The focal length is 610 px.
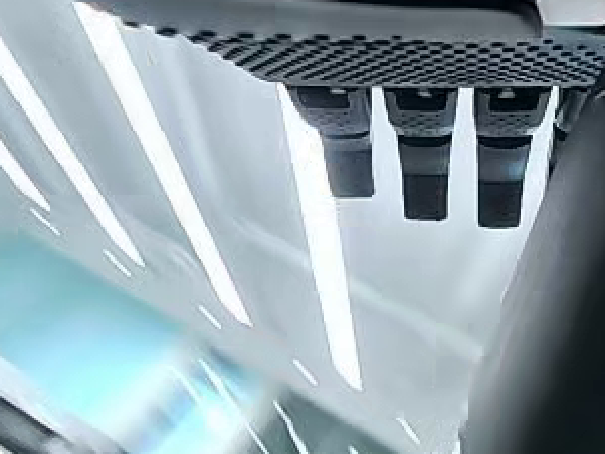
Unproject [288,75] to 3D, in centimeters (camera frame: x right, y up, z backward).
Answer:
(-0.2, 2.3, -9.4)

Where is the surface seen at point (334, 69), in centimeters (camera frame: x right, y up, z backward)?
(0.5, 2.3, -9.1)

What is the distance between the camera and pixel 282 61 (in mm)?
89

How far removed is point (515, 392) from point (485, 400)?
0.011 meters

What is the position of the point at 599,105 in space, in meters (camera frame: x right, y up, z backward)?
(0.031, 0.013, -0.059)

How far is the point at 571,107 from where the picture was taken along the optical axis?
0.394 ft

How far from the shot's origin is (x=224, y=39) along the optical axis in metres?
0.081

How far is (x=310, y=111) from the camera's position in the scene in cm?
13.3

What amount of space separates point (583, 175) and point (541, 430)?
0.032 m

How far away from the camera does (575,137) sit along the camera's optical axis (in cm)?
6.3

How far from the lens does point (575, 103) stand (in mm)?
115

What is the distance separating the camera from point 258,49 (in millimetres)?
85

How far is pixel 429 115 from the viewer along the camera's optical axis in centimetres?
14.2

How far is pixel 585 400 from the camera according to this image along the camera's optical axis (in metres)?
0.065
